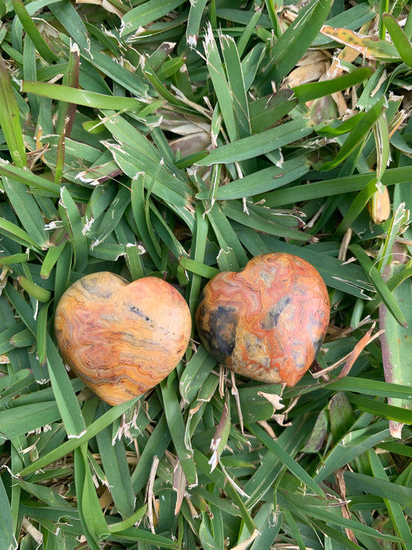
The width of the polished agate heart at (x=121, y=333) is 0.04 meters.
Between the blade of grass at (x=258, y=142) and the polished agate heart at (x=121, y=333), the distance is 0.08 meters.
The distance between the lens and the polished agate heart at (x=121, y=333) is 0.20 meters.
